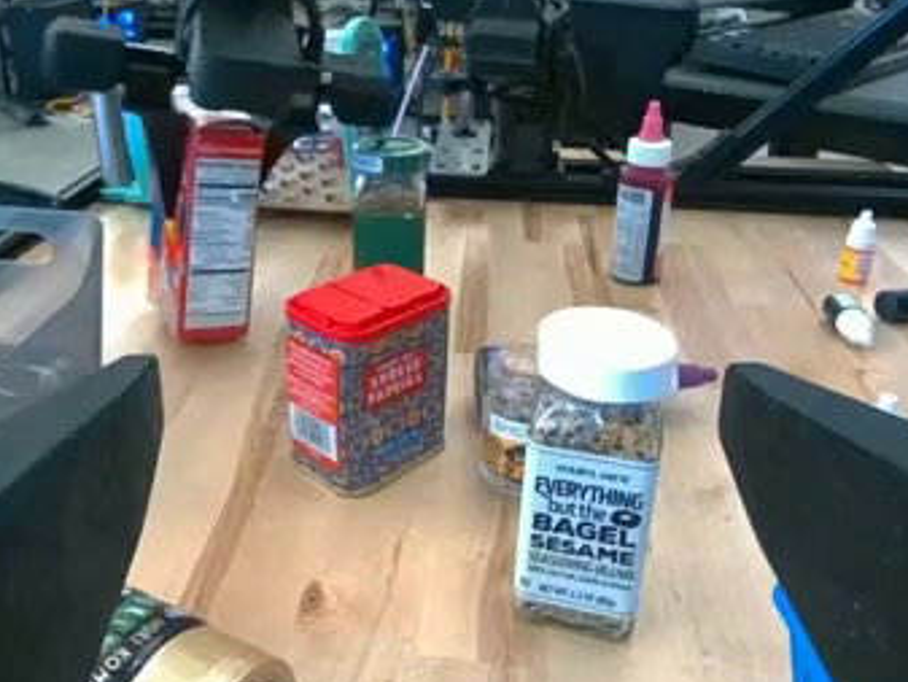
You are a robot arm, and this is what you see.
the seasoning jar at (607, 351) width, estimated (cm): 4.4
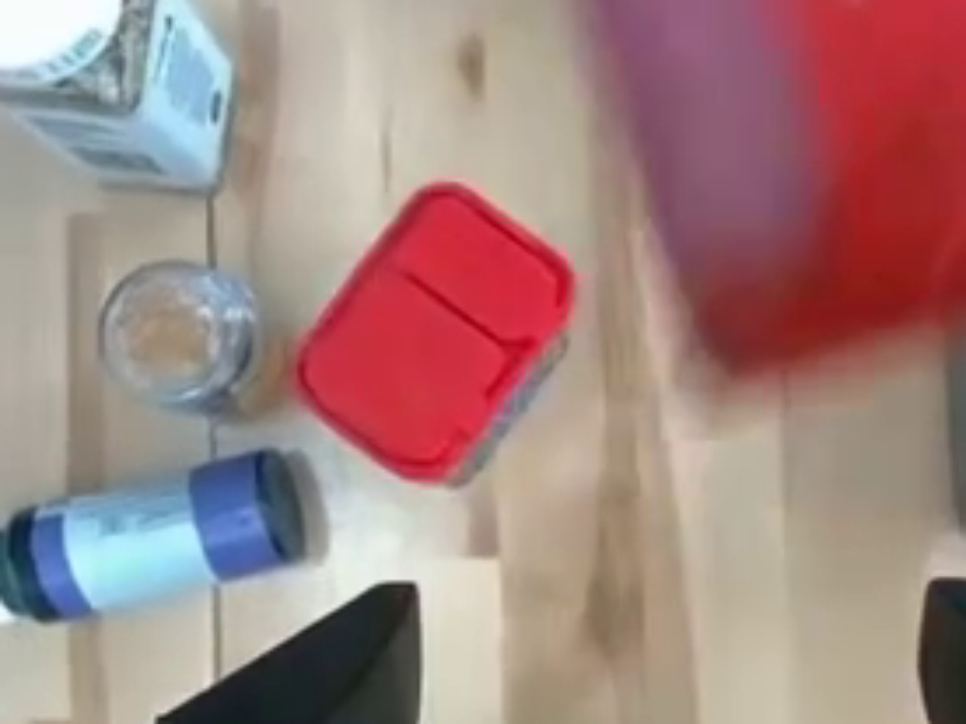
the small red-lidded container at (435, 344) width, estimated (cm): 5.1
